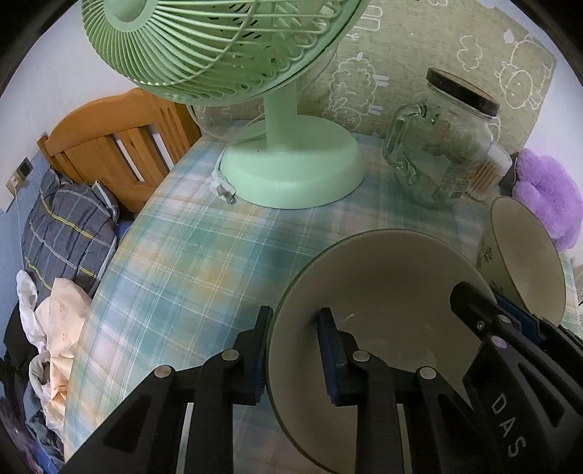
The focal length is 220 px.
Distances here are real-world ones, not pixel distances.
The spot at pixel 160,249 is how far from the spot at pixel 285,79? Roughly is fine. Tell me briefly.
Around 184 mm.
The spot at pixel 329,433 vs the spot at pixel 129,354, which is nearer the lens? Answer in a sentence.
The nearer one is the spot at pixel 329,433.
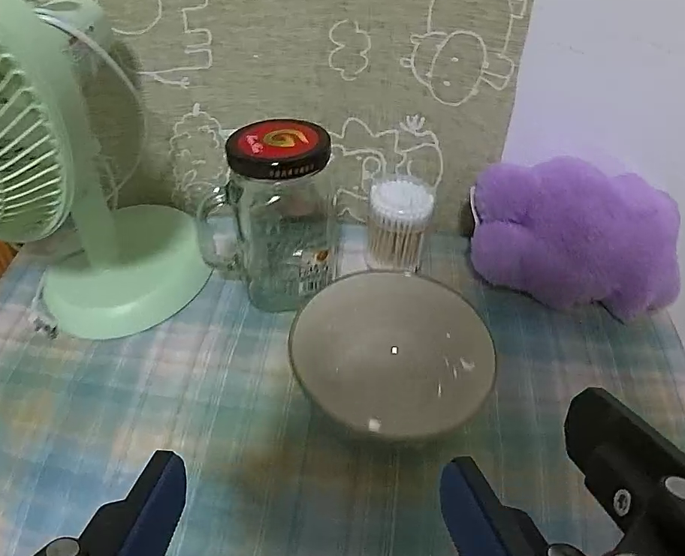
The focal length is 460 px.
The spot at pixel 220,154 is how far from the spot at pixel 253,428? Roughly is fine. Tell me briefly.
Around 271 mm.
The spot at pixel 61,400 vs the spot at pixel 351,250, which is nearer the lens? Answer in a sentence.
The nearer one is the spot at pixel 61,400.
